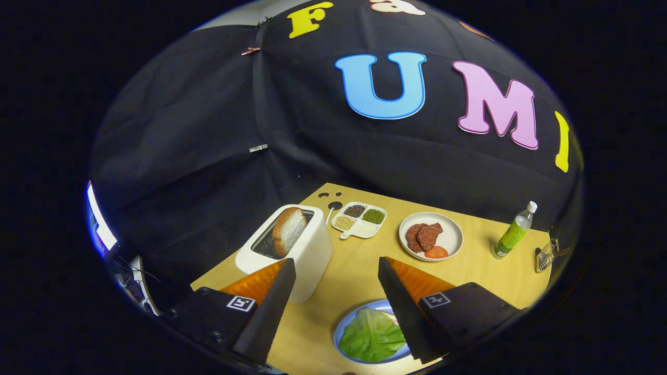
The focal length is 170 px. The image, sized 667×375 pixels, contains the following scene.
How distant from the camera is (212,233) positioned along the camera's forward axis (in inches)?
25.61

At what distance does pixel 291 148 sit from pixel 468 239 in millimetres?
900

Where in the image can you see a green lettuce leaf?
[371, 335]

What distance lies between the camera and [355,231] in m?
0.503

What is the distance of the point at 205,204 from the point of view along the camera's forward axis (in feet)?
2.005

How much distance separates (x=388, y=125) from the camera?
54.7cm

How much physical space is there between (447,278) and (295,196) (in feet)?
2.916

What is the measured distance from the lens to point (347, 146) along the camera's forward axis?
0.688 m

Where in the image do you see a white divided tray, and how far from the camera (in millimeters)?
(365, 229), 508 millimeters

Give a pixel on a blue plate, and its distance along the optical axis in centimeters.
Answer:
(344, 320), 25.8 centimeters

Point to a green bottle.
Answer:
(514, 232)

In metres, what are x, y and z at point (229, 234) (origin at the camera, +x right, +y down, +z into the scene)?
(-0.562, 0.237, 0.729)

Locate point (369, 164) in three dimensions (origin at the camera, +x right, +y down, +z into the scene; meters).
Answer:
(0.125, -0.143, 0.688)

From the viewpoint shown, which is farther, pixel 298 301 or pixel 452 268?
pixel 452 268

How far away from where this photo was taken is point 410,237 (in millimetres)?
445

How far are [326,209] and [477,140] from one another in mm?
618

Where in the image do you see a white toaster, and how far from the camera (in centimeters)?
(307, 250), 29.2 centimeters

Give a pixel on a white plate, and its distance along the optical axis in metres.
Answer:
(454,237), 0.424 metres

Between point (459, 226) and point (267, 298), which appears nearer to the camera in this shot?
point (267, 298)

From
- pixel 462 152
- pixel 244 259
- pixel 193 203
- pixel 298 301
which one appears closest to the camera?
pixel 244 259

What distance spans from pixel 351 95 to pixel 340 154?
302 millimetres

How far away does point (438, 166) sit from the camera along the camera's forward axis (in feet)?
1.750

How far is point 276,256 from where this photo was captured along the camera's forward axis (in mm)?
264
